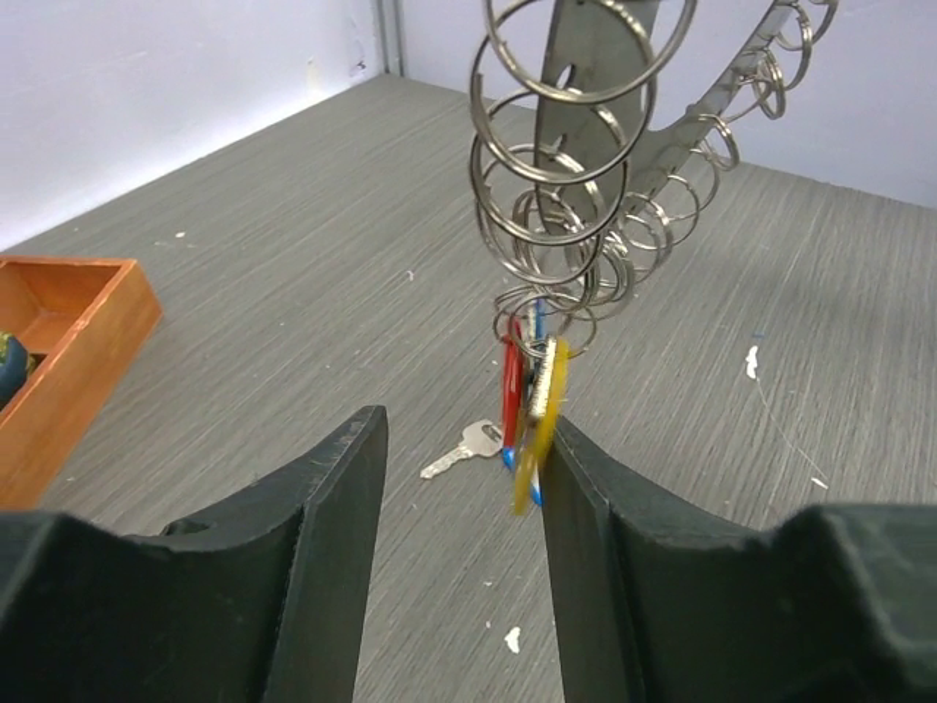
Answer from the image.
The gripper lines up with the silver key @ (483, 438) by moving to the right.
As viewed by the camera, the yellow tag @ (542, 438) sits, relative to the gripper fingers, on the right.
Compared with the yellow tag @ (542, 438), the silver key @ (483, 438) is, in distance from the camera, farther.
